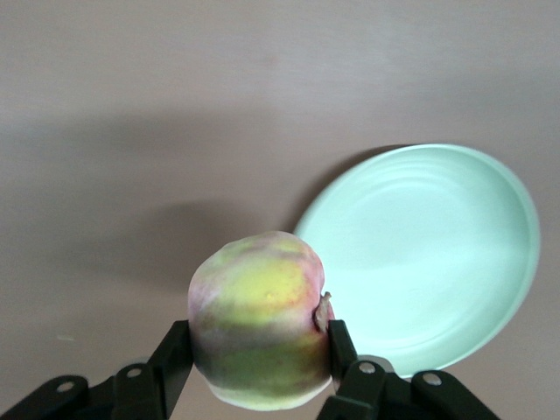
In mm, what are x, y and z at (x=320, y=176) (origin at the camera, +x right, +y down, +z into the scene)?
(31, -28, 274)

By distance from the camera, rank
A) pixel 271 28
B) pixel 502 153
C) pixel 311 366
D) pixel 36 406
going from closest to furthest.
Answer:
pixel 36 406, pixel 311 366, pixel 271 28, pixel 502 153

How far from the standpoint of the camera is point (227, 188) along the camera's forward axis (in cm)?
27.0

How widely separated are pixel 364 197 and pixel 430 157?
0.059 meters

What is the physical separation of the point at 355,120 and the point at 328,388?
25.1 cm

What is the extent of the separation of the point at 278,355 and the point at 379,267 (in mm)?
195

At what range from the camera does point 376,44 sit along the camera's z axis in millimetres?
249

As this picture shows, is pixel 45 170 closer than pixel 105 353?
Yes

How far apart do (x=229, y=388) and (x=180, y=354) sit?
24 millimetres

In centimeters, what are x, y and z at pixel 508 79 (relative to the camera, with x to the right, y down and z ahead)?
(18.1, -10.5, 26.7)

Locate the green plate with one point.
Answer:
(429, 254)

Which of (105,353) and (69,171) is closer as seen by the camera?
(69,171)

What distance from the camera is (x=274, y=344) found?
0.125 metres

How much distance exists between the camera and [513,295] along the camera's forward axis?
30.3cm

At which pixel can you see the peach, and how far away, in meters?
(260, 344), 0.125 meters

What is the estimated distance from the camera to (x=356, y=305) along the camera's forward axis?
0.307 metres

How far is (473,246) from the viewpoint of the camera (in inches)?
11.93

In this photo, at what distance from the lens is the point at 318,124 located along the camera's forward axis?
26.2 cm

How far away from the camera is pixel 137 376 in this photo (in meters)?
0.109
